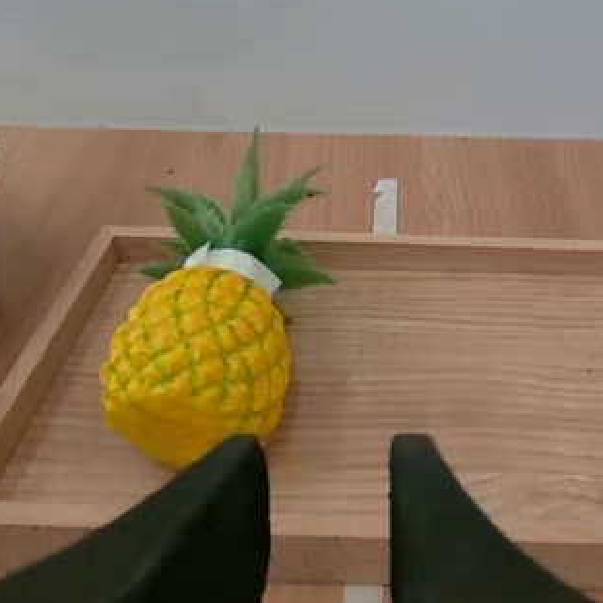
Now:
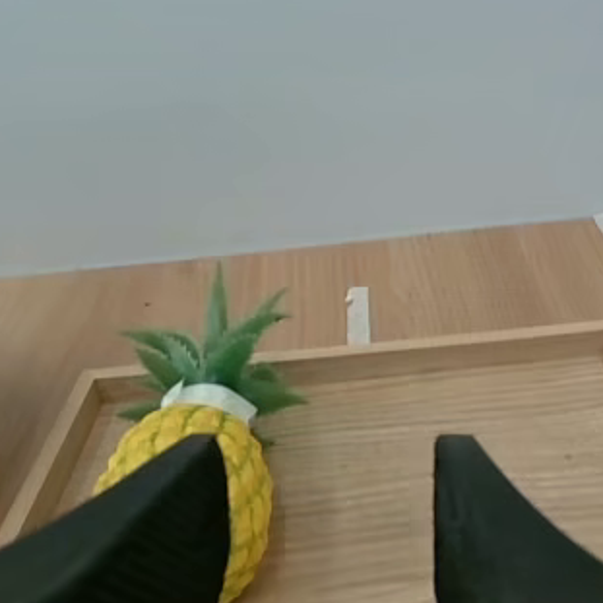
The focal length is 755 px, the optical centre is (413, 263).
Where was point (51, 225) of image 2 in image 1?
[78, 77]
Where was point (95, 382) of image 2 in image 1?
[115, 240]
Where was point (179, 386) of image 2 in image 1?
[205, 249]
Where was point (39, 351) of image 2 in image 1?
[58, 203]
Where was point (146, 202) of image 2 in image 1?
[178, 65]
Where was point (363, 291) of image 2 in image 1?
[393, 184]
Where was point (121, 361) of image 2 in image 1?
[142, 221]
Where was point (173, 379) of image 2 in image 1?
[199, 241]
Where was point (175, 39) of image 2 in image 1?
out of view
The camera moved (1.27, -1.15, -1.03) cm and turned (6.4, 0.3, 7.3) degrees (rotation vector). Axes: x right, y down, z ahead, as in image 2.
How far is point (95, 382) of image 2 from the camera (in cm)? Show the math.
Same point in image 1: (115, 240)
Lens distortion: small
With the camera's turn undone = (115, 240) rotated by (-6.4, -0.3, -7.3) degrees = (114, 363)
Parallax in x = 114 − 95 = 19 px
Pixels from centre = 114 − 413 = -299 px
Depth = (focal length × move right − pixels from centre × move ahead) ÷ parallax = (755 × 1.27 − (-299) × (-1.03)) ÷ 19 = (958.85 − 307.97) ÷ 19 = 650.88 ÷ 19 = 34.3 cm
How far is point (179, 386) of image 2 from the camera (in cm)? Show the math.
Same point in image 1: (205, 249)
Lens distortion: small
With the camera's turn undone = (205, 249) rotated by (-6.4, -0.3, -7.3) degrees = (205, 360)
Parallax in x = 205 − 179 = 26 px
Pixels from centre = 205 − 413 = -208 px
Depth = (focal length × move right − pixels from centre × move ahead) ÷ parallax = (755 × 1.27 − (-208) × (-1.03)) ÷ 26 = (958.85 − 214.24) ÷ 26 = 744.61 ÷ 26 = 28.6 cm
